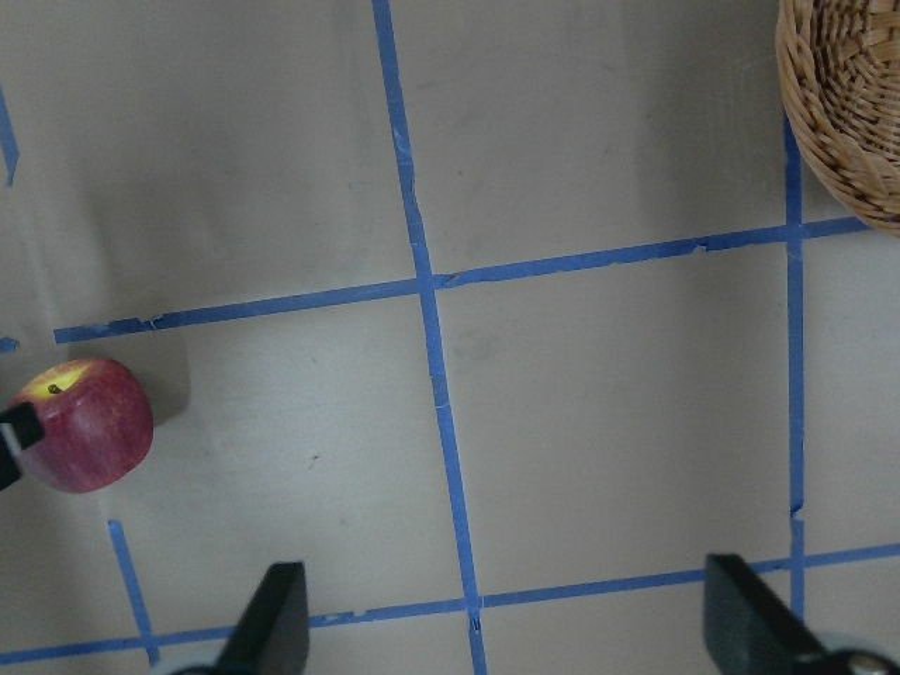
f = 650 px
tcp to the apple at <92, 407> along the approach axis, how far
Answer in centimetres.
21.4

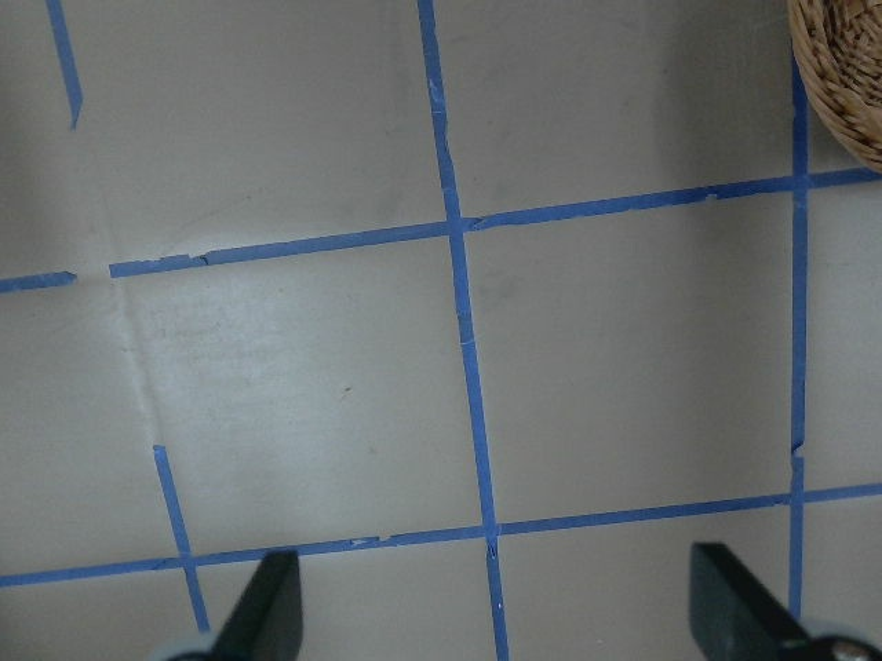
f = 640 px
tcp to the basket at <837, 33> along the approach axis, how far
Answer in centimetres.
26.0

